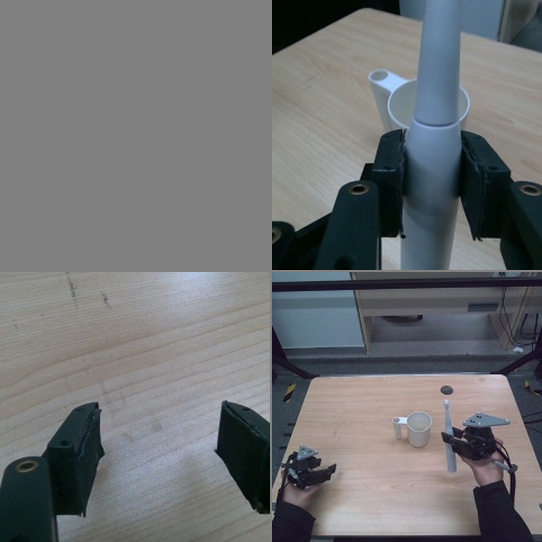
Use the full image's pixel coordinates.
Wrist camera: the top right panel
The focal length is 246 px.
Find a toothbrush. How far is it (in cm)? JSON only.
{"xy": [431, 139], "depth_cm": 8.3}
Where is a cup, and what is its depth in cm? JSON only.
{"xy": [397, 106], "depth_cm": 24.4}
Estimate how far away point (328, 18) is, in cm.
132.0
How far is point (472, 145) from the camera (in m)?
0.090
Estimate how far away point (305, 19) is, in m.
1.221
